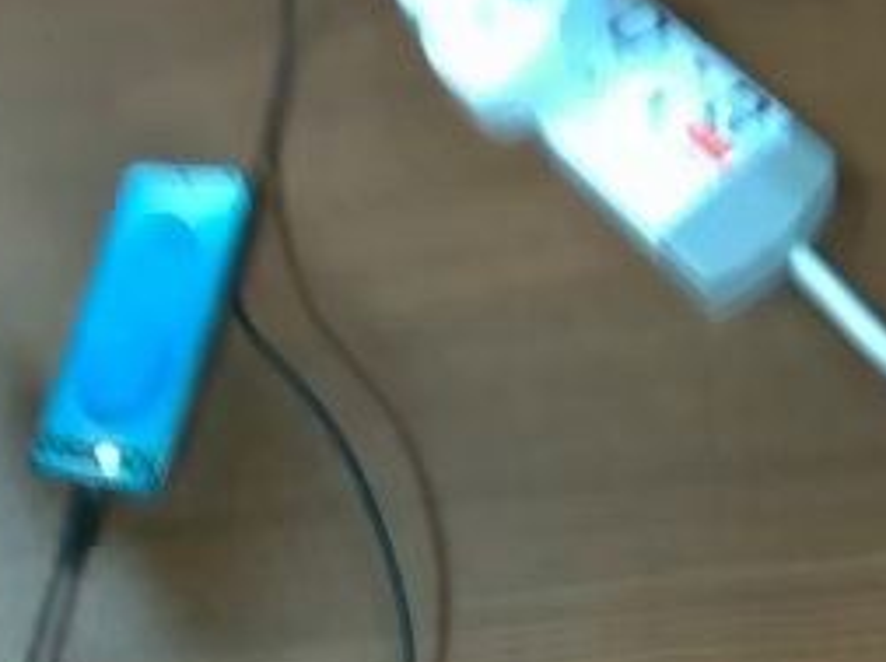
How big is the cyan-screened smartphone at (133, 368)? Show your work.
Actual size ~ 14.7 cm
Edge pixels: (95, 484), (201, 165)
Size in pixels = sqrt((201 - 95)**2 + (484 - 165)**2) = 336 px
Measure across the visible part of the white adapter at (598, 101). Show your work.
Actual size ~ 7.1 cm
Edge pixels: (555, 155), (671, 14)
Size in pixels = sqrt((671 - 555)**2 + (155 - 14)**2) = 183 px
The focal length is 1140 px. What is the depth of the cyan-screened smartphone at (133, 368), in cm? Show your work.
Distance = focal length * actual size / size in pixels = 1140 * 14.7 / 336 = 49.9 cm
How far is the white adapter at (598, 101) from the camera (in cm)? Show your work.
Distance = focal length * actual size / size in pixels = 1140 * 7.1 / 183 = 44.2 cm
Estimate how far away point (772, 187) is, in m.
0.394
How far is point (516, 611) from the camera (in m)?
0.401
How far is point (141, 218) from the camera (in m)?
0.508
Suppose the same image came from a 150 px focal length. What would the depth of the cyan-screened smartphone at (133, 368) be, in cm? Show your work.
Distance = focal length * actual size / size in pixels = 150 * 14.7 / 336 = 6.6 cm
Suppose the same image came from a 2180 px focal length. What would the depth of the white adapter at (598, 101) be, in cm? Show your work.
Distance = focal length * actual size / size in pixels = 2180 * 7.1 / 183 = 84.6 cm
